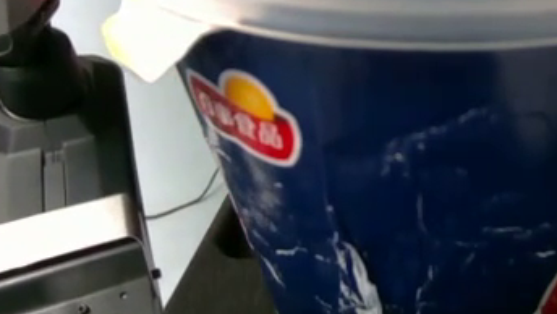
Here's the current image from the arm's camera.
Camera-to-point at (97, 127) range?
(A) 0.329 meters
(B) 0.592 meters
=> (B)
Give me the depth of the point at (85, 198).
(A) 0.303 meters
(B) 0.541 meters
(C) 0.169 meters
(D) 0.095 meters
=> (B)
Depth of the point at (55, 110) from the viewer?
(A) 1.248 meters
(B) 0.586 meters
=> (B)
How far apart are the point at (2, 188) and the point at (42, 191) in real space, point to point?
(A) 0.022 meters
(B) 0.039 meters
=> (B)
